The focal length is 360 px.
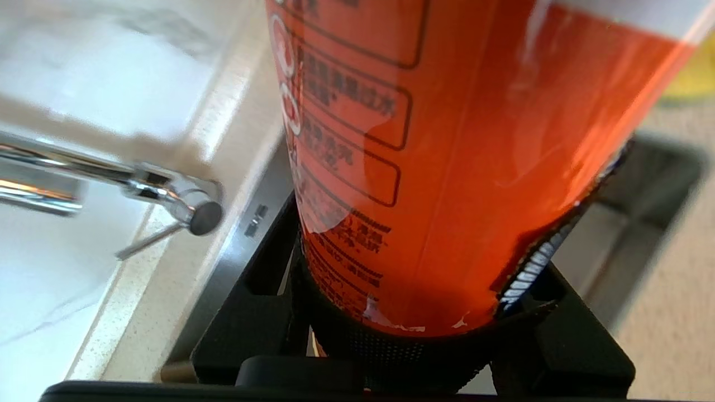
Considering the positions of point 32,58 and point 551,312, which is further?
point 32,58

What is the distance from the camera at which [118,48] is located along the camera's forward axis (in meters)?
0.392

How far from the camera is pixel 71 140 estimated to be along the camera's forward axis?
385 mm

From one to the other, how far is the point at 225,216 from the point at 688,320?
0.458 meters

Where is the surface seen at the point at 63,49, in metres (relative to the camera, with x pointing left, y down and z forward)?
(0.294, -0.156, 0.360)

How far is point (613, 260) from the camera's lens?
267 millimetres

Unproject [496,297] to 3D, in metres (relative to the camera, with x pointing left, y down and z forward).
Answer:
(-0.026, 0.017, 0.069)

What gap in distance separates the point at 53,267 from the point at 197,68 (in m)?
0.303

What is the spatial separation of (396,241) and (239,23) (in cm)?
51.6

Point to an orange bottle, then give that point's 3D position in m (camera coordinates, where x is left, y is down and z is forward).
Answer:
[447, 157], at (-0.012, -0.007, 0.049)

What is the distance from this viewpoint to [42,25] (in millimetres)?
343

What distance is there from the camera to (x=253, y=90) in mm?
514

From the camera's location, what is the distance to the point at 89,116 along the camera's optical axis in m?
0.393

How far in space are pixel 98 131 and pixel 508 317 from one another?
47.0cm

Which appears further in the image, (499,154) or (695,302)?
(695,302)

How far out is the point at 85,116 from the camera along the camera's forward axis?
0.390 meters

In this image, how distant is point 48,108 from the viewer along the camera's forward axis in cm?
36.4

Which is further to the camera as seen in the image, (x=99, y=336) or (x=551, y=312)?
(x=99, y=336)
